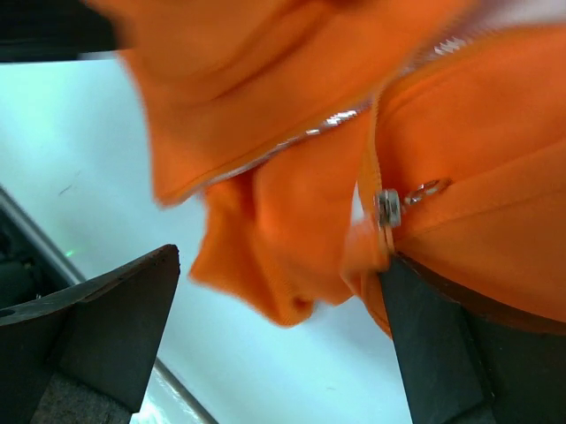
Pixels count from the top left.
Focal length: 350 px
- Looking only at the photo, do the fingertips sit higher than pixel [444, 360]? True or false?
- true
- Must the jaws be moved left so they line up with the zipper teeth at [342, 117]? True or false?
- false
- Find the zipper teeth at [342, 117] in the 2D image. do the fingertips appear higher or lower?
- lower
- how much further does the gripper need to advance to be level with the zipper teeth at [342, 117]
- 6.6 centimetres
